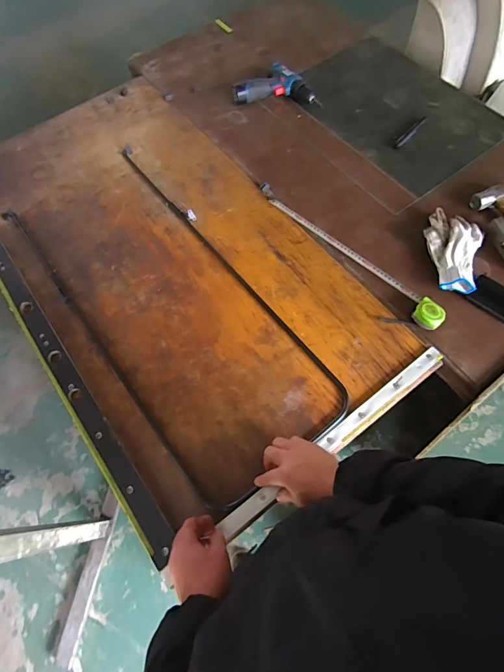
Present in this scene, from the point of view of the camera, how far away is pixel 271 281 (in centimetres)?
83.8

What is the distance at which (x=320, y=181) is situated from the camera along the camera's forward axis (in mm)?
946

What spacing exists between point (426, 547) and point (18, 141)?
1310 millimetres

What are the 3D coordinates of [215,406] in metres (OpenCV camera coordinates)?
(-0.071, 0.137, 0.724)

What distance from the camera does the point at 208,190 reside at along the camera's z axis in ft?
3.135

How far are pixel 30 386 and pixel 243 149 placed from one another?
1151 mm

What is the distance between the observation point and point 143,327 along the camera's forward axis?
2.633 ft

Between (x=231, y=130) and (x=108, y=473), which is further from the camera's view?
(x=231, y=130)

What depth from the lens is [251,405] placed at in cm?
72.5

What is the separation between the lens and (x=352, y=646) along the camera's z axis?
22.5cm

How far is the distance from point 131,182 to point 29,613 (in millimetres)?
1395

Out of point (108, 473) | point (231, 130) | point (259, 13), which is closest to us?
point (108, 473)

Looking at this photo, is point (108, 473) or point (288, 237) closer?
point (108, 473)

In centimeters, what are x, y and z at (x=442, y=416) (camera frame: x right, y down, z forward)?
(68.2, 28.7, 133.4)

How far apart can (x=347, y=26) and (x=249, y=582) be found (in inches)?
59.32

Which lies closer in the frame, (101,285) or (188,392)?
(188,392)

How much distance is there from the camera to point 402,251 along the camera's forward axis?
841mm

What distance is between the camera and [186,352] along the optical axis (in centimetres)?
77.3

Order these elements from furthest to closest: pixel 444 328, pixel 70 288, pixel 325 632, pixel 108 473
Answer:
pixel 70 288 → pixel 444 328 → pixel 108 473 → pixel 325 632

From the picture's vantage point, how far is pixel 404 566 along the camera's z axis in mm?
252

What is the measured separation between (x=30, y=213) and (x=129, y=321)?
1.377 ft

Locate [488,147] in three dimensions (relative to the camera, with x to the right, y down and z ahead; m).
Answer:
(0.630, -0.502, 0.992)

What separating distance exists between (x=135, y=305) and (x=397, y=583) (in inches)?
28.33
